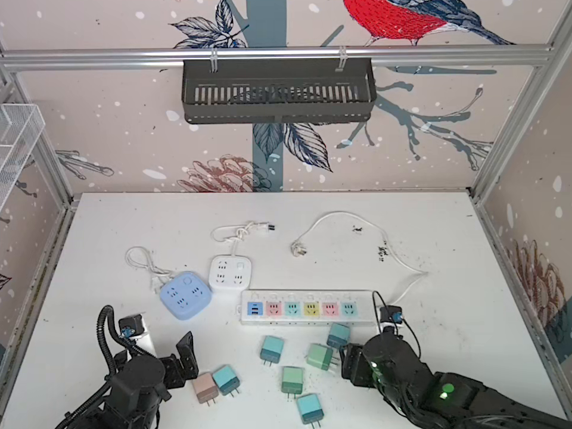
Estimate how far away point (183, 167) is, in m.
1.221
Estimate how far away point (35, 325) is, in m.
0.989
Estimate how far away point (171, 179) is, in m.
1.244
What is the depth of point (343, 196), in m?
1.257
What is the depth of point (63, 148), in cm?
115.6
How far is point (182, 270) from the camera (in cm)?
107.7
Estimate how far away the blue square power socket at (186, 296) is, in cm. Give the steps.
True span ≈ 10.4 cm
Edge pixels: (169, 312), (202, 280)
Span in pixels = √((202 - 169)² + (312 - 280)²) = 46 px
Focal length ≈ 430 px
Distance from the camera = focal length · true span / span in pixels = 430 · 10.4 / 46 = 97.2 cm
